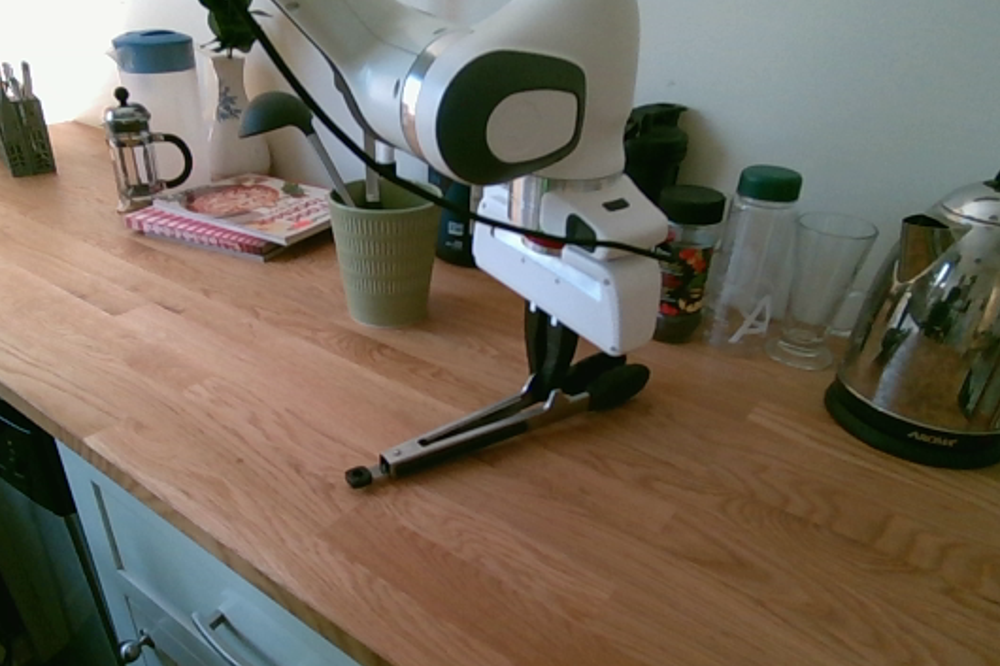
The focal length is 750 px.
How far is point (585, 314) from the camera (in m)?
0.583
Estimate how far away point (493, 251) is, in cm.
67.0
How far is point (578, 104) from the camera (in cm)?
48.7
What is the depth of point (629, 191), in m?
0.561
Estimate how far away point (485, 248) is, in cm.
67.9
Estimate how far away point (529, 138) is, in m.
0.481
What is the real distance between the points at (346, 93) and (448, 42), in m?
0.110
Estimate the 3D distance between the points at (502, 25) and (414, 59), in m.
0.061
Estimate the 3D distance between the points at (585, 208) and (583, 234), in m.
0.020
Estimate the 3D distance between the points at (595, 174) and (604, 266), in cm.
6.8
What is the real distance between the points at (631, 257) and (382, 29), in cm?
24.1
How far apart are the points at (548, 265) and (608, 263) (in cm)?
8.1
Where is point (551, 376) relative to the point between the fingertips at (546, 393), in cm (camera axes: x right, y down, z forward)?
0.0, -1.6, -3.0
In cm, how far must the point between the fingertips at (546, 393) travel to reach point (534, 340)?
5.9
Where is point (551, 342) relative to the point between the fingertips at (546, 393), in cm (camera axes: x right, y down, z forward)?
-0.3, -4.5, -5.2
